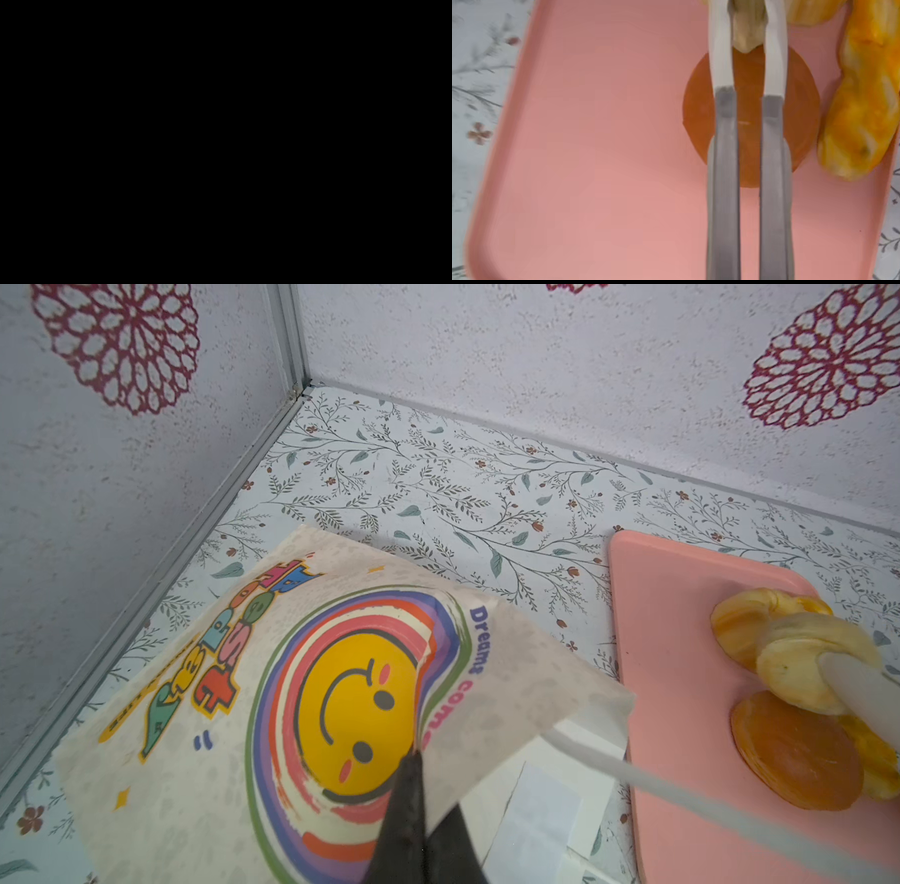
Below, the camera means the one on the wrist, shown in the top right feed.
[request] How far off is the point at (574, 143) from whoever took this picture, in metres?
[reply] 0.256 metres.
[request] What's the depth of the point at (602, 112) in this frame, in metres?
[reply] 0.258 metres.
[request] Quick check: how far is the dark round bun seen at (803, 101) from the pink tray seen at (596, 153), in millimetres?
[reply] 145 millimetres.
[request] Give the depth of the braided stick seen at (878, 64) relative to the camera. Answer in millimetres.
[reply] 216 millimetres.
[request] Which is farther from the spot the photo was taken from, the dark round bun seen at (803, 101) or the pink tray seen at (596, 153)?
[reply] The pink tray.
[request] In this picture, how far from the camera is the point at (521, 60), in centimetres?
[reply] 26.3 centimetres.
